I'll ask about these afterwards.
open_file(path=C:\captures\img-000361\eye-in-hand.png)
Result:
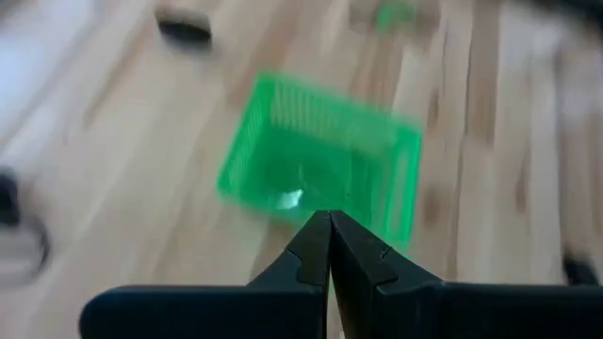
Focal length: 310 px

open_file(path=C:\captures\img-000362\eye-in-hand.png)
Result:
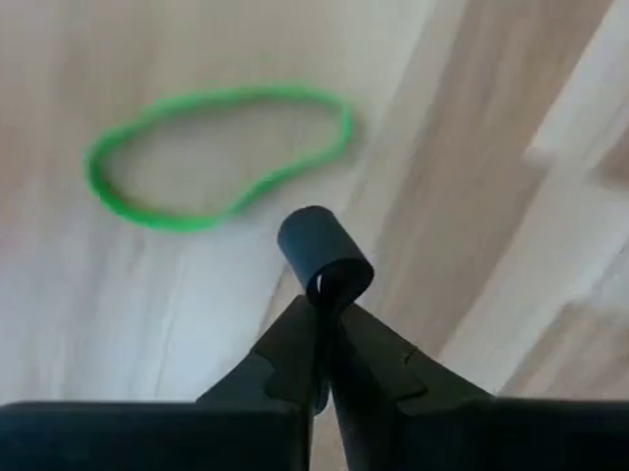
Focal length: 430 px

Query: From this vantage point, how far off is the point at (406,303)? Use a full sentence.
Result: In camera coordinates, the point at (406,303) has a depth of 153mm.
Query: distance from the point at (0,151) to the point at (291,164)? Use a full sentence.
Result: The 3D distance between the point at (0,151) and the point at (291,164) comes to 85mm.
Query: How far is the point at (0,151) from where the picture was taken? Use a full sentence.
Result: Relative to the camera, the point at (0,151) sits at a depth of 119mm.
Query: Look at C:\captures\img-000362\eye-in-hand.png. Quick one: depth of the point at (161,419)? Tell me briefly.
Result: Measured from the camera, the point at (161,419) is 34mm away.
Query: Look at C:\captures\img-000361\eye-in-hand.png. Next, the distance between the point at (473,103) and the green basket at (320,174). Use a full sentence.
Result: Measured point to point, the point at (473,103) and the green basket at (320,174) are 229mm apart.
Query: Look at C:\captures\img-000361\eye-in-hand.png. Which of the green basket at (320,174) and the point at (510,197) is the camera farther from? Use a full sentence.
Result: Given the green basket at (320,174) and the point at (510,197), the farther one from the lens is the point at (510,197).
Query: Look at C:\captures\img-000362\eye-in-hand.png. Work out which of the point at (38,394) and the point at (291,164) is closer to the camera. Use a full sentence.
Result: When the point at (38,394) and the point at (291,164) are compared by distance to the camera, the closer is the point at (291,164).
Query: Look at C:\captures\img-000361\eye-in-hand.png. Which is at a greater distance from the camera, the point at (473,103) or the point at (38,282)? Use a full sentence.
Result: Of the point at (473,103) and the point at (38,282), the more distant from the viewpoint is the point at (473,103).
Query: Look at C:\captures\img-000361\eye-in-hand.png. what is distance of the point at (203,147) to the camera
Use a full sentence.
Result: Along the camera's viewing axis, the point at (203,147) is 283mm out.
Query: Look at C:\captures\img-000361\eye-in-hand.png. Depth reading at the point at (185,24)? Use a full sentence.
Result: The distance from the camera to the point at (185,24) is 302mm.
